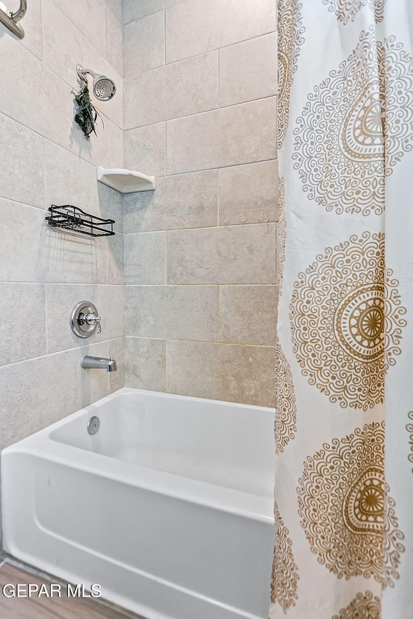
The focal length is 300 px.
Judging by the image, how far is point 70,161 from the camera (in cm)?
132

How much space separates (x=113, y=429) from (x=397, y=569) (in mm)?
1350

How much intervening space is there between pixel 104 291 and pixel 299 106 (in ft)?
4.07

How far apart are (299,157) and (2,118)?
103 cm

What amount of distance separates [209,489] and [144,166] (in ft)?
5.06

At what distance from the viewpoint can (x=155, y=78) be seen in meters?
1.59

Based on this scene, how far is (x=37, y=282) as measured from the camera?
3.90ft

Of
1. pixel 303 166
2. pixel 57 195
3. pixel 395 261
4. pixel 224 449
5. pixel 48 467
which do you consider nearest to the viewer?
pixel 395 261

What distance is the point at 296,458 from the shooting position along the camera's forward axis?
0.62m

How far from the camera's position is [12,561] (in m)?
1.05

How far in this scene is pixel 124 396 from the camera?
5.43 feet

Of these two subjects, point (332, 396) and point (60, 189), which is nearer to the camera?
point (332, 396)

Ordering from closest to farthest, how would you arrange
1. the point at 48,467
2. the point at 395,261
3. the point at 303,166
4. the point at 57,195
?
the point at 395,261 < the point at 303,166 < the point at 48,467 < the point at 57,195

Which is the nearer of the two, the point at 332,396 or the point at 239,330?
the point at 332,396

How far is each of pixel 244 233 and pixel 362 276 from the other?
93 centimetres

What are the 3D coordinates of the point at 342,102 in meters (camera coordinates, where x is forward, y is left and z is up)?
(0.59, -0.26, 0.40)

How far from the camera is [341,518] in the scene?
0.59 m

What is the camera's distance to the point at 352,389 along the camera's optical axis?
22.8 inches

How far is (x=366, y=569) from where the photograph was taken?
0.59 m

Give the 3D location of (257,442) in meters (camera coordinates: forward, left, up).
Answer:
(1.44, -0.24, -0.63)

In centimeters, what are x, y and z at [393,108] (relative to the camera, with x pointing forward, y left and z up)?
(53, -33, 35)

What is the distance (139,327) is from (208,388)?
52cm

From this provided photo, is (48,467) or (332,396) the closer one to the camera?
(332,396)
